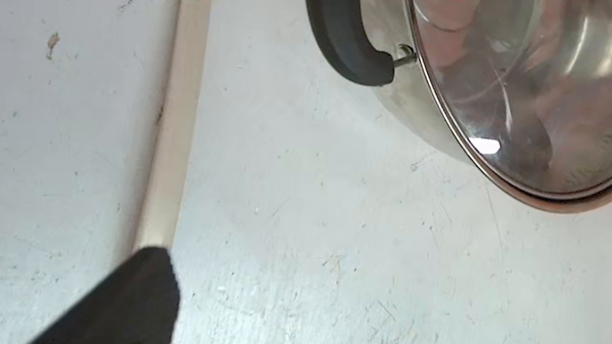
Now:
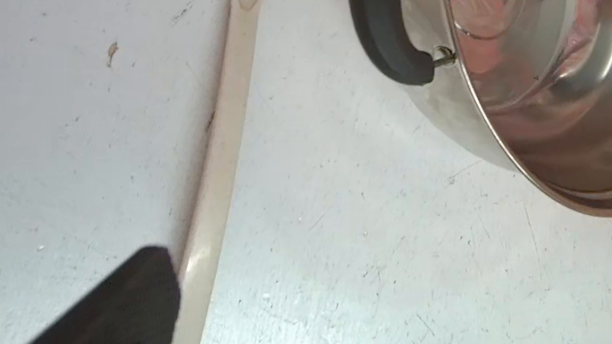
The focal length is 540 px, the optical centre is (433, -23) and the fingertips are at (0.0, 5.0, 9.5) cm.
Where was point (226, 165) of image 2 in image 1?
[177, 158]
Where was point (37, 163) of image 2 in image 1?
out of view
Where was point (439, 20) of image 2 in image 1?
[401, 16]
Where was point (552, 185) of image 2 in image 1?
[515, 184]
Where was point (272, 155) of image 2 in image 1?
[227, 148]
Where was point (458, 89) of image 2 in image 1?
[419, 87]
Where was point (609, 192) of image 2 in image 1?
[572, 189]
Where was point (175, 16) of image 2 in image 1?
[121, 5]
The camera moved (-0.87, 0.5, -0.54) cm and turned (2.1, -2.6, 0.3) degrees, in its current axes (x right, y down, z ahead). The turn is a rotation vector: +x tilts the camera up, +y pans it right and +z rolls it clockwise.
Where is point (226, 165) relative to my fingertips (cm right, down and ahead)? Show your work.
In image 1: (177, 158)
Lens distortion: small
Without the rotation = (177, 158) rotated by (-2.1, 2.6, -0.3) degrees = (204, 178)
Shift in x = 204 - 226 = -22 px
Pixels from centre = 204 - 433 = -229 px
Depth = (focal length * move right - pixels from centre * move ahead) / shift = (540 * (-0.87) - (-229) * (-0.54)) / (-22) = (-469.8 - 123.66) / (-22) = -593.46 / (-22) = 27.0 cm
Right of the camera ~ -10.4 cm
Down from the camera ~ 8.8 cm
From the fingertips = (right, down, depth) - fingertips = (-10.4, 8.8, 27.0) - (0.0, 5.0, 9.5) = (-10.4, 3.8, 17.5) cm
Between the fingers? no
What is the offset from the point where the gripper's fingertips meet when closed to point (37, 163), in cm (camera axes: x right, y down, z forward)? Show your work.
In image 1: out of view, so can't triangulate
Depth ~ 23.6 cm
Right of the camera ~ -17.4 cm
Down from the camera ~ 7.7 cm
From the fingertips = (right, down, depth) - fingertips = (-17.4, 7.7, 23.6) - (0.0, 5.0, 9.5) = (-17.4, 2.7, 14.1) cm
Between the fingers? no
